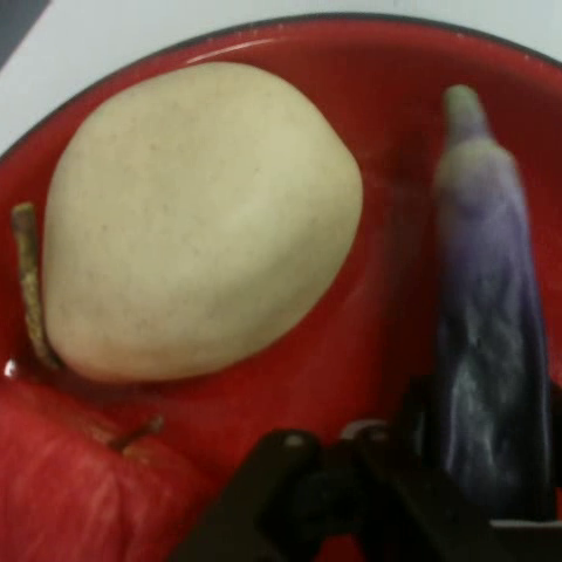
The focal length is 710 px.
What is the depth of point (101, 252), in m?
0.16
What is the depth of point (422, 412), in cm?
15.5
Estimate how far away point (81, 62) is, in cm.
23.4
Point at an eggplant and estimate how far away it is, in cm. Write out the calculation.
Position in the image: (488, 410)
Endpoints: (441, 305), (540, 300)
Span in pixels = √((540 - 441)² + (305 - 300)²) = 99 px
Physical span ≈ 2.2 cm
Distance = focal length × physical span / span in pixels = 710 × 2.2 / 99 = 15.8 cm
